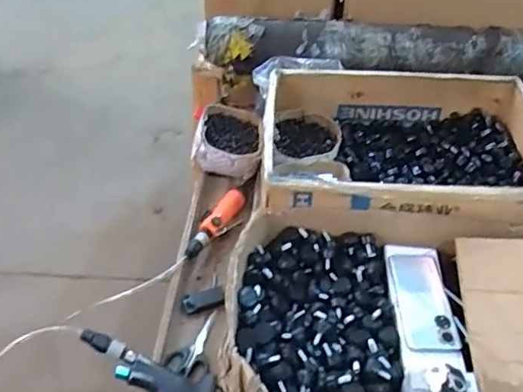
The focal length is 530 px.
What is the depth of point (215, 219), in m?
1.012
